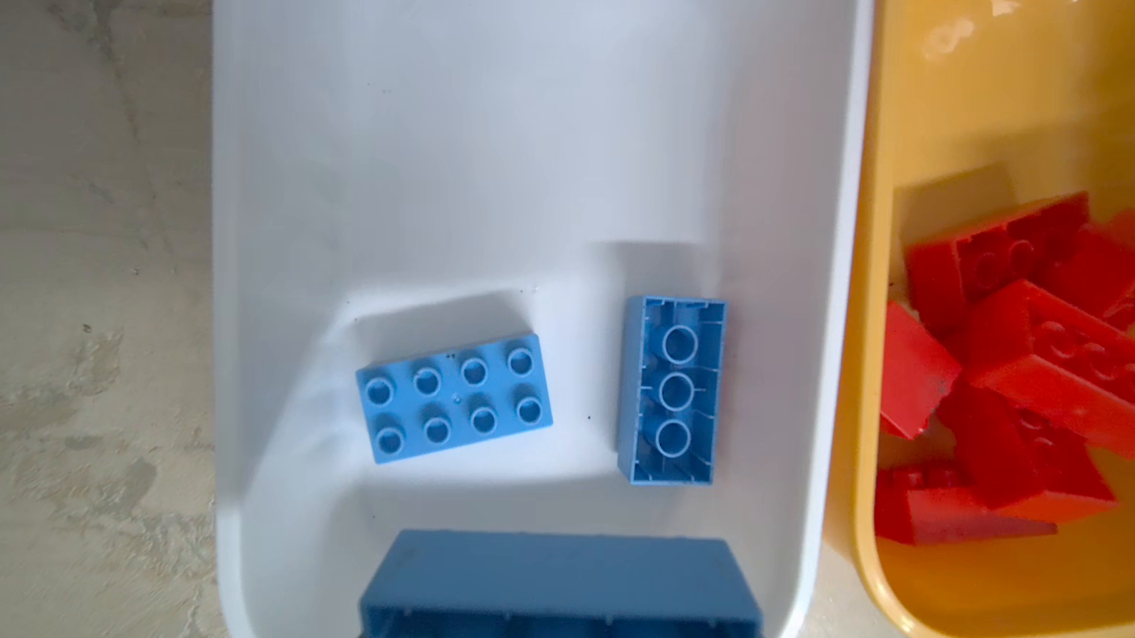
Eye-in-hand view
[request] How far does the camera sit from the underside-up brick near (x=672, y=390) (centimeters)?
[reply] About 17.7 cm from the camera.
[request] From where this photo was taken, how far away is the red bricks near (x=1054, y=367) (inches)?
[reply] Looks like 5.9 in.
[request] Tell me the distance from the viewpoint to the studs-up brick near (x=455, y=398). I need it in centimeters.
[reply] 16.8 cm.
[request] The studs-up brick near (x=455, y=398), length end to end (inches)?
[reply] Looks like 2.5 in.
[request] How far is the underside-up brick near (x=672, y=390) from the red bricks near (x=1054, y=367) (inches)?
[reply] They're about 4.6 in apart.
